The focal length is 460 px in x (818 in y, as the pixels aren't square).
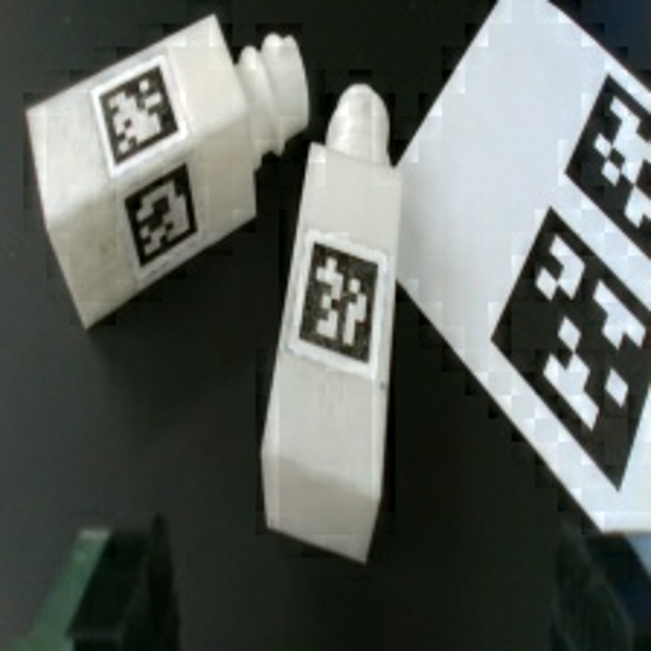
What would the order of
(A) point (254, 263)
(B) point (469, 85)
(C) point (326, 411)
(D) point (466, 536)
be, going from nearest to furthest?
1. (C) point (326, 411)
2. (D) point (466, 536)
3. (A) point (254, 263)
4. (B) point (469, 85)

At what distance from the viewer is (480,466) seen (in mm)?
147

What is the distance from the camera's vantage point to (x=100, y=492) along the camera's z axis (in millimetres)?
137

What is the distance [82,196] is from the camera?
135 mm

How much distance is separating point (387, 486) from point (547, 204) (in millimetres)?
96

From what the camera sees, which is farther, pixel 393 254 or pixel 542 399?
pixel 542 399

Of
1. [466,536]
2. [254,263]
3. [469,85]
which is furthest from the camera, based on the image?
[469,85]

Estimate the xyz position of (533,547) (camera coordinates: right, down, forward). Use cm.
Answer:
(6.2, 3.9, 14.0)

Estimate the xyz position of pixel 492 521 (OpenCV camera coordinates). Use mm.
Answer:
(50, 35, 142)

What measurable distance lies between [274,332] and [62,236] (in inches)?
2.58

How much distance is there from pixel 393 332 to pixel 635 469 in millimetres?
81

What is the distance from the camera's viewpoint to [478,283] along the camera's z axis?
0.17 m

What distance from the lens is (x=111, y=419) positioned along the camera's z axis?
145 mm

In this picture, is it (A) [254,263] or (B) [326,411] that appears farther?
(A) [254,263]

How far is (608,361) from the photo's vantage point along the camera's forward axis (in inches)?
6.35

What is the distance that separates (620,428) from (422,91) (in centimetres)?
10.6

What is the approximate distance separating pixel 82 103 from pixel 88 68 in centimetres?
5.5

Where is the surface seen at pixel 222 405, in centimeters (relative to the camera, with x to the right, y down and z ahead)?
(-3.5, 1.5, 14.8)

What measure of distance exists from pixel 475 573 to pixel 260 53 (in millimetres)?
122

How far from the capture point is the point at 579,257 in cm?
17.5

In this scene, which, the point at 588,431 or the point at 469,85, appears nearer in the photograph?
the point at 588,431

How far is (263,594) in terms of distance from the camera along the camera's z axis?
0.429 feet

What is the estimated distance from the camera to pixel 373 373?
12.2cm
